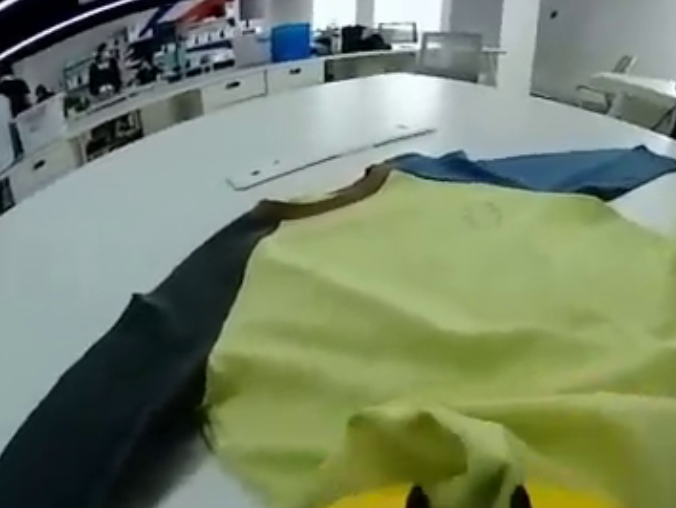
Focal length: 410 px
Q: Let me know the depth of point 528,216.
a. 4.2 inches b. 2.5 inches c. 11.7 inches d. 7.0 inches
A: c.
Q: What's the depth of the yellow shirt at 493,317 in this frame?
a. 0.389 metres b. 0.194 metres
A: b.
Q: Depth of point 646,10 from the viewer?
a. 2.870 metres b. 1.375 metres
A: a.
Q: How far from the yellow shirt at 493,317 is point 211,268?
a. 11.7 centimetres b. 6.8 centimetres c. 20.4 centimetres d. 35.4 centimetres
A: c.
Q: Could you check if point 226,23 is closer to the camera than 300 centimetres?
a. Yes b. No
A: b.
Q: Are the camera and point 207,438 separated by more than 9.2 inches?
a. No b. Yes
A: a.
